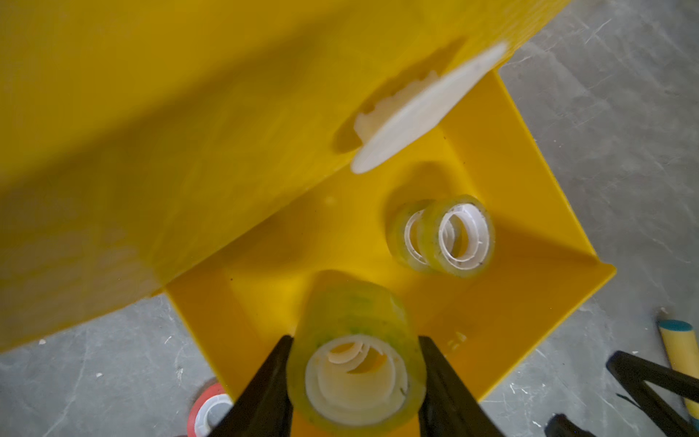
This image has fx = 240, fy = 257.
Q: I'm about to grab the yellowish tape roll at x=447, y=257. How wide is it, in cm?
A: About 5.0 centimeters.
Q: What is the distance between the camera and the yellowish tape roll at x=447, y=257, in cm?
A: About 15.1 centimeters.
